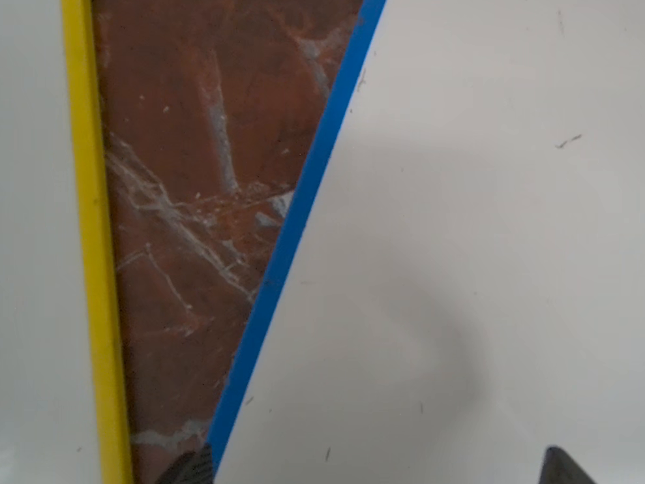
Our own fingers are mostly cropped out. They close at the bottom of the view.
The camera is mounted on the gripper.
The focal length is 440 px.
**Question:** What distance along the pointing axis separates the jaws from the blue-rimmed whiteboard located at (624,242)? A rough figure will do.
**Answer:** 5 centimetres

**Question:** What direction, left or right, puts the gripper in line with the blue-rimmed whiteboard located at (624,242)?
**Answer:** Right

